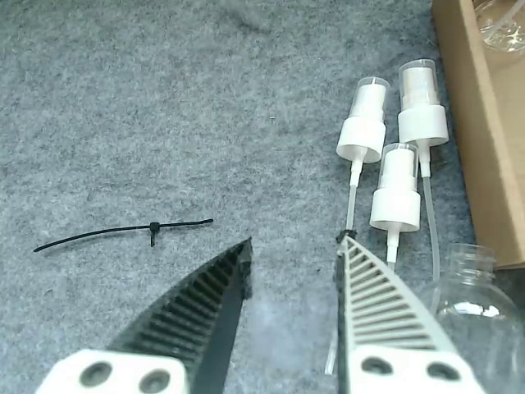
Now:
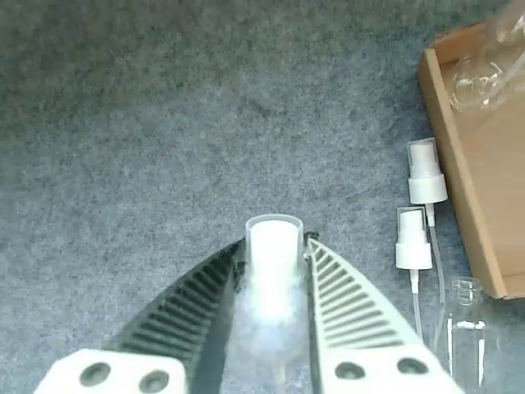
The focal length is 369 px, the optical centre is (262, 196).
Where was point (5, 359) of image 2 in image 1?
out of view
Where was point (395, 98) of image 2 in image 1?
[403, 32]
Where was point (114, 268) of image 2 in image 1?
[11, 186]
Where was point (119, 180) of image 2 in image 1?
[54, 83]
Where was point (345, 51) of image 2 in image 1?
out of view
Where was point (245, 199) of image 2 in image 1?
[197, 123]
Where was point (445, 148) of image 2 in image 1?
[459, 73]
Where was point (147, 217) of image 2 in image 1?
[72, 130]
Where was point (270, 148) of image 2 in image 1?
[242, 68]
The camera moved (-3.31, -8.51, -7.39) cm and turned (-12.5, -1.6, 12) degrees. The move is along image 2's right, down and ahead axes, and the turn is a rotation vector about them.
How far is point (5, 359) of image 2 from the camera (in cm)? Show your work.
In image 1: out of view, so can't triangulate
Depth by eye ~ 34.0 cm
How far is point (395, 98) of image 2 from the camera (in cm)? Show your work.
In image 1: (403, 32)
Lens distortion: small
Without the rotation = (403, 32) rotated by (12.5, 1.6, -12) degrees = (384, -112)
Parallax in y = -112 - 98 = -210 px
Pixels from centre = -112 - 196 = -308 px
Depth = (focal length * move down - pixels from centre * move ahead) / parallax = (369 * (-8.51) - (-308) * (-7.39)) / (-210) = (-3140.19 - 2276.12) / (-210) = -5416.31 / (-210) = 25.8 cm
